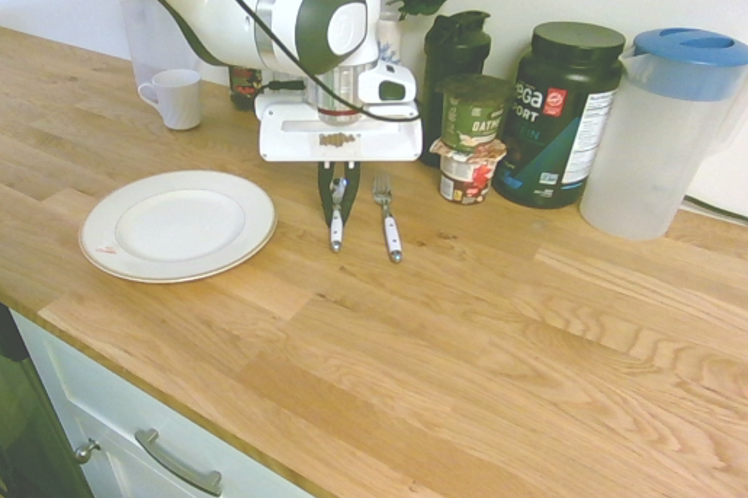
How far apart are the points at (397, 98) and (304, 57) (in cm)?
15.2
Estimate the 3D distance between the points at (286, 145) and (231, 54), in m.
0.152
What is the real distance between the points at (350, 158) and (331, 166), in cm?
2.7
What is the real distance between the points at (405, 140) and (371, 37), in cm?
12.7
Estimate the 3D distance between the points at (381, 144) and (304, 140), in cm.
9.2
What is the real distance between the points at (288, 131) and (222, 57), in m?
0.132
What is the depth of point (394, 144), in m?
0.682
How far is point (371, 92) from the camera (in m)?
0.630
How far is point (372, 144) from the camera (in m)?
0.684
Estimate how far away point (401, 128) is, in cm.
67.0
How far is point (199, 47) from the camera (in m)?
0.582
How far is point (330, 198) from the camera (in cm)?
73.8
